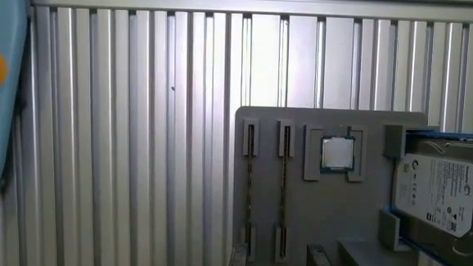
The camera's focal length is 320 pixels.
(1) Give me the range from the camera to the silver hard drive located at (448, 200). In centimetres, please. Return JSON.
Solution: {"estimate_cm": 25.8}
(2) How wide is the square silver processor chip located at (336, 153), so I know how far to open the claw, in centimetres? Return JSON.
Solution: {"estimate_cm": 3.3}
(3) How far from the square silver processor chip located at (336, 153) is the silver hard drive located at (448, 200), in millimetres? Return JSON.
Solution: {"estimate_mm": 110}
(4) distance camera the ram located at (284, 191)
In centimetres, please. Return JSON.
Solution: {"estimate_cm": 34.3}
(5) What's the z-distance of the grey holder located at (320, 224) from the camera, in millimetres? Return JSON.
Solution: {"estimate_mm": 351}
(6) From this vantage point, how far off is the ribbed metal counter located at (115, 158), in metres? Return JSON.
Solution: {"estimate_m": 0.344}
